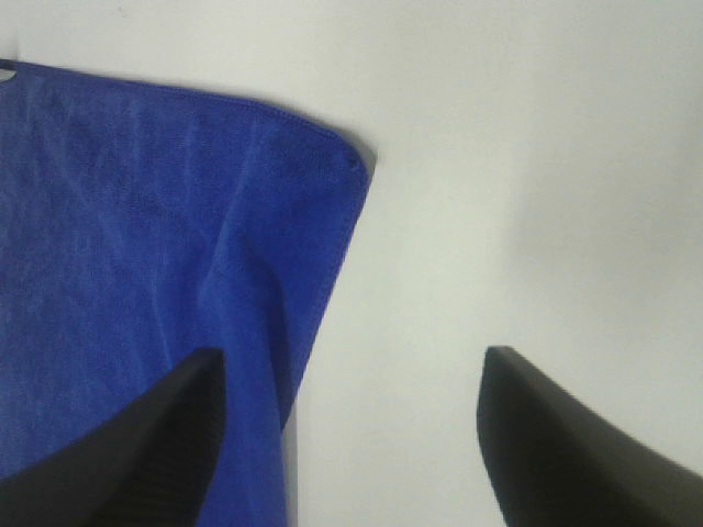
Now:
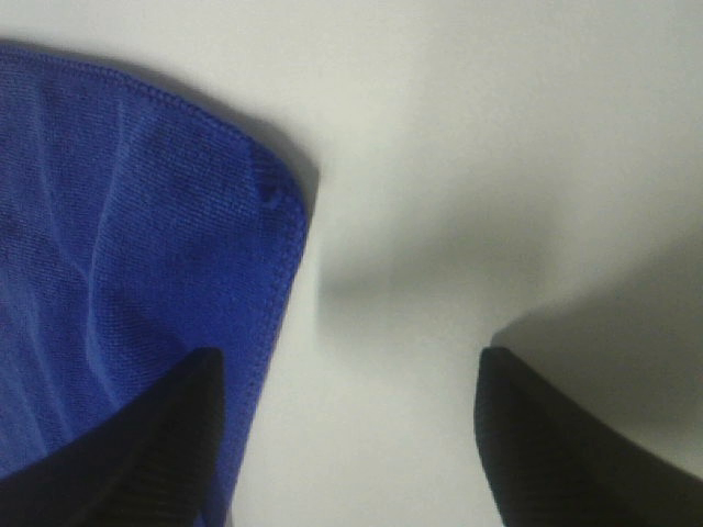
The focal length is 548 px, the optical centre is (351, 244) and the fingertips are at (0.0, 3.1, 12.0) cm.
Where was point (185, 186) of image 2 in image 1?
[296, 166]
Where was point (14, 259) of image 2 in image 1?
[154, 229]
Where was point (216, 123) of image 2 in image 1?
[319, 129]
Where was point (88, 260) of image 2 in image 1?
[212, 225]
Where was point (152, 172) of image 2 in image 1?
[275, 160]
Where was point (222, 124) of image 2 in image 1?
[323, 129]
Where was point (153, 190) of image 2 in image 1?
[274, 170]
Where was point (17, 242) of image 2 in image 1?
[157, 217]
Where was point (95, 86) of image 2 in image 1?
[236, 112]
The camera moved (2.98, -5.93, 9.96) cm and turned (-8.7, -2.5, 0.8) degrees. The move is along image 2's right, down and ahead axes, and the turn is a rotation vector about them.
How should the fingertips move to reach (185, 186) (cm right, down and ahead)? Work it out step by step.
Same point in image 1: (296, 166)
Lens distortion: small
Corrected for the turn = (296, 166) rotated by (8.7, 2.5, -0.8) degrees = (317, 80)
Parallax in x = 317 - 185 = 132 px
Pixels from centre = 317 - 351 = -34 px
Depth = (focal length * move right - pixels from centre * move ahead) / parallax = (548 * 2.98 - (-34) * 9.96) / 132 = (1633.04 - (-338.64)) / 132 = 1971.68 / 132 = 14.9 cm
Right of the camera = (x - centre x) * depth / focal length = (185 - 351) * 14.9 / 548 = -4.5 cm
Down from the camera = (y - centre y) * depth / focal length = (186 - 244) * 14.9 / 548 = -1.6 cm
Offset = (right, down, depth) - fingertips = (-4.5, -1.6, 14.9) - (0.0, 3.1, 12.0) = (-4.5, -4.7, 2.9) cm
Between the fingers? no
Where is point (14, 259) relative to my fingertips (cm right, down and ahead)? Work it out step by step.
Same point in image 1: (154, 229)
Lens distortion: small
Corrected for the turn = (154, 229) rotated by (8.7, 2.5, -0.8) degrees = (177, 148)
Parallax in x = 177 - 14 = 163 px
Pixels from centre = 177 - 351 = -174 px
Depth = (focal length * move right - pixels from centre * move ahead) / parallax = (548 * 2.98 - (-174) * 9.96) / 163 = (1633.04 - (-1733.04)) / 163 = 3366.08 / 163 = 20.7 cm
Right of the camera: about -12.6 cm
Down from the camera: about 0.6 cm
Offset = (right, down, depth) - fingertips = (-12.6, 0.6, 20.7) - (0.0, 3.1, 12.0) = (-12.6, -2.5, 8.7) cm
Between the fingers? no
